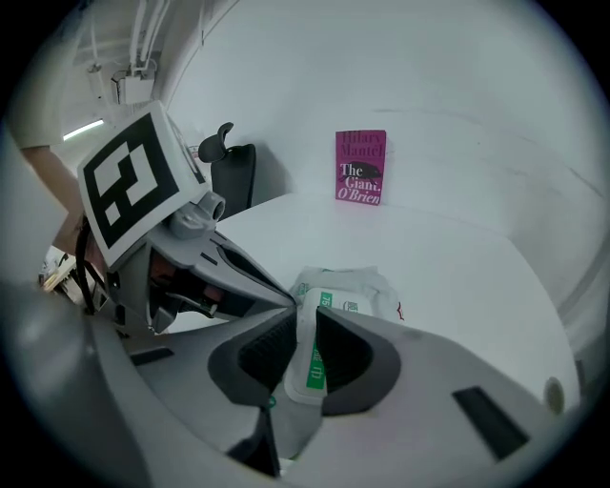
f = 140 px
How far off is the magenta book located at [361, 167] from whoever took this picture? around 0.431 metres
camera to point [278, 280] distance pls around 0.221 metres
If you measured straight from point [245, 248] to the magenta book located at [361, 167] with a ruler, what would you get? around 0.429 metres
